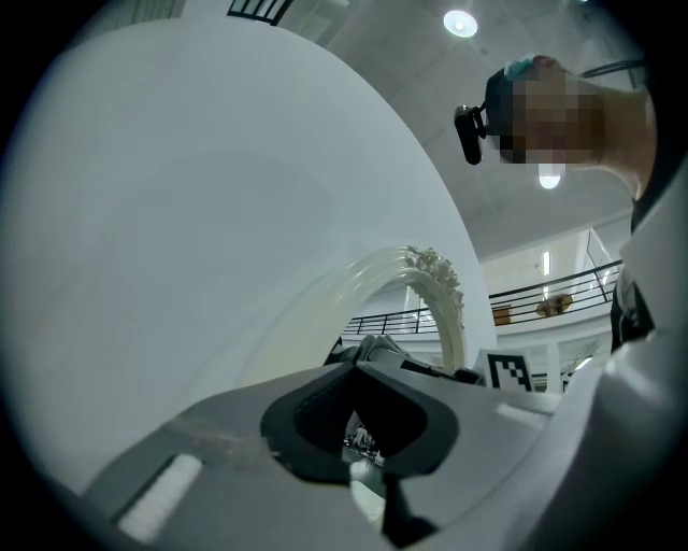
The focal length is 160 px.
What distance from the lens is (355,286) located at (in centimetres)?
18.7

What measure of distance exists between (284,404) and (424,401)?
0.06m

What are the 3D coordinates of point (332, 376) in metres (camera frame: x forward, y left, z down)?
(0.089, 0.010, 0.057)

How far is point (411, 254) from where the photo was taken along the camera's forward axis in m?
0.28

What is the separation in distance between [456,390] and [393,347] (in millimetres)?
142

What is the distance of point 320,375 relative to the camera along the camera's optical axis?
89 mm

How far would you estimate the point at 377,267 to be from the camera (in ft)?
0.71

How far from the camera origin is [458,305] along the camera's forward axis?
1.245 ft

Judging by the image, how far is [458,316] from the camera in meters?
0.38

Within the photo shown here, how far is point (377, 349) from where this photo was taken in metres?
0.20

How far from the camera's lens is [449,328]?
1.304ft

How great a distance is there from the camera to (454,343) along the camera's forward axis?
39.1cm

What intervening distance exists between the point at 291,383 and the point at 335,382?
0.03 metres

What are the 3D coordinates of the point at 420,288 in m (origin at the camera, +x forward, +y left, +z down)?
(0.373, -0.174, 0.020)

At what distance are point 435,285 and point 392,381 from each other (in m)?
0.33

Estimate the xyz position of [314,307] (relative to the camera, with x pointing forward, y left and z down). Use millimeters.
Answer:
(164, 35, 27)
